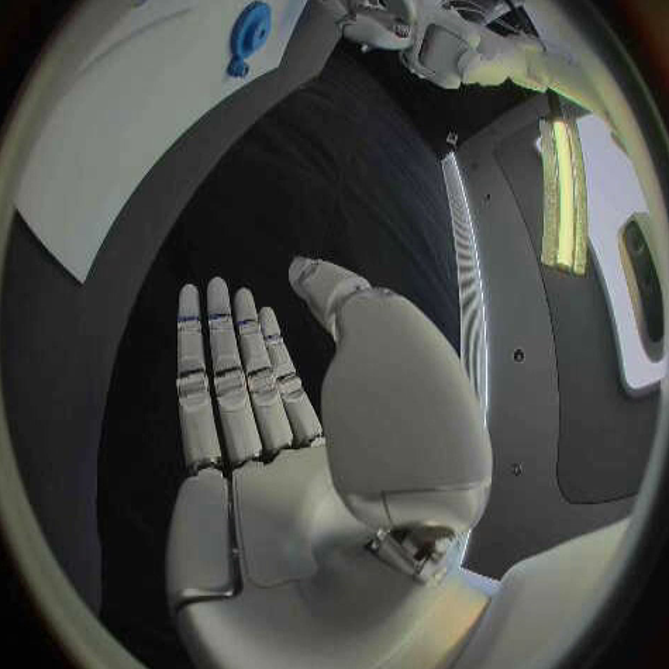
Query: Judging from the image, how far is the surface at (461, 195) from the surface at (468, 206)?
Result: 17 cm.
Query: what is distance between the surface at (471, 200) and the surface at (459, 204)
Result: 14 cm.
Query: Need depth of the surface at (459, 204) from the camera.
Result: 167 cm.
Query: the depth at the surface at (468, 206)?
Result: 158 cm.
Query: How far from the camera would you say the surface at (461, 195) is?
Result: 166 cm.
